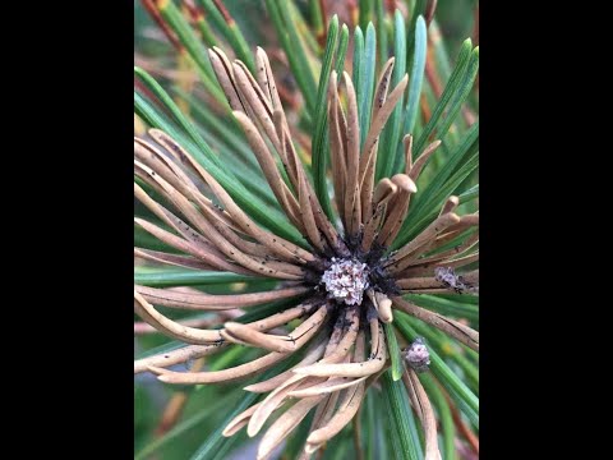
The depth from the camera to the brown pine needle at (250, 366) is 12.1 centimeters.
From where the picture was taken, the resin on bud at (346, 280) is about 13.0 centimeters away.
